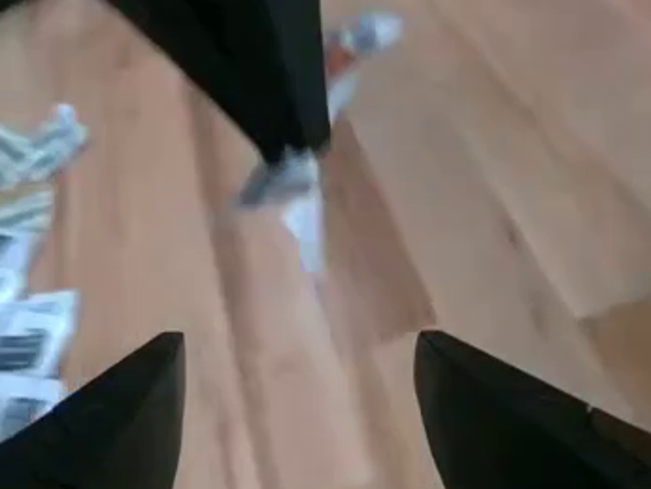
Prompt: Along the viewing direction, how far away is the point at <108, 427>? A rough figure will do.
Response: That's 67 millimetres.

Prompt: Along the viewing direction, how far away is the point at <351, 312>? A rough figure will do.
Response: That's 263 millimetres.

Prompt: Along the viewing direction, how far away is the point at <51, 34>? A rough figure will do.
Response: That's 485 millimetres.

